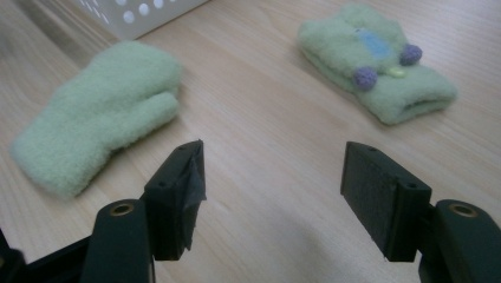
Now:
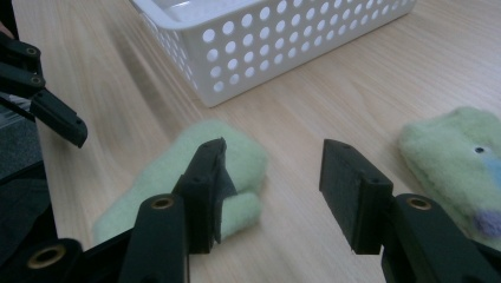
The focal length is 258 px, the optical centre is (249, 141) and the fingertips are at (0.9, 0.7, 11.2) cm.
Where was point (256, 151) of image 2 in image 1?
[168, 58]
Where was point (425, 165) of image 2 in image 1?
[315, 47]
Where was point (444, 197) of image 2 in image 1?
[332, 68]
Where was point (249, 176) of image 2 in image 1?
[162, 78]
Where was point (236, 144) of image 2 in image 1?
[147, 54]
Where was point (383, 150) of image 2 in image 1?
[288, 52]
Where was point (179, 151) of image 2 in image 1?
[93, 69]
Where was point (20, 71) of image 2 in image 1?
out of view
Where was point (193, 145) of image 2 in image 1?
[107, 63]
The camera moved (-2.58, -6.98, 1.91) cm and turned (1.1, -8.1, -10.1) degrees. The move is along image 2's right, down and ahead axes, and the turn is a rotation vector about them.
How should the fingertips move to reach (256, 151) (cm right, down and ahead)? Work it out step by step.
Match in image 1: (168, 58)
Lens distortion: small
Corrected for the turn = (168, 58) rotated by (-1.1, 8.1, 10.1) degrees = (221, 56)
Shift in y = 56 - 151 = -95 px
Pixels from centre = 56 - 141 = -85 px
Depth = (focal length × move down - pixels from centre × move ahead) / shift = (258 × (-6.98) - (-85) × 1.91) / (-95) = (-1800.84 - (-162.35)) / (-95) = -1638.49 / (-95) = 17.2 cm
Right of the camera = (x - centre x) × depth / focal length = (256 - 249) × 17.2 / 258 = 0.5 cm
Down from the camera = (y - centre y) × depth / focal length = (151 - 141) × 17.2 / 258 = 0.7 cm
Offset = (right, down, depth) - fingertips = (0.5, 0.7, 17.2) - (0.9, 0.7, 11.2) = (-0.4, 0.0, 6.0) cm
Would closing now pinch that exact spot? no
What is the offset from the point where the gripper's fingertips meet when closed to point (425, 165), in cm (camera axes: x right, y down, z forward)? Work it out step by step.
Match in image 1: (315, 47)
Lens distortion: small
Corrected for the turn = (315, 47) rotated by (-1.1, 8.1, 10.1) degrees = (371, 65)
Shift in y = 65 - 165 = -100 px
Pixels from centre = 65 - 141 = -76 px
Depth = (focal length × move down - pixels from centre × move ahead) / shift = (258 × (-6.98) - (-76) × 1.91) / (-100) = (-1800.84 - (-145.16)) / (-100) = -1655.68 / (-100) = 16.6 cm
Right of the camera ≈ 11.5 cm
Down from the camera ≈ 1.6 cm
Offset = (right, down, depth) - fingertips = (11.5, 1.6, 16.6) - (0.9, 0.7, 11.2) = (10.6, 0.9, 5.4) cm
Would closing now pinch that exact spot? no
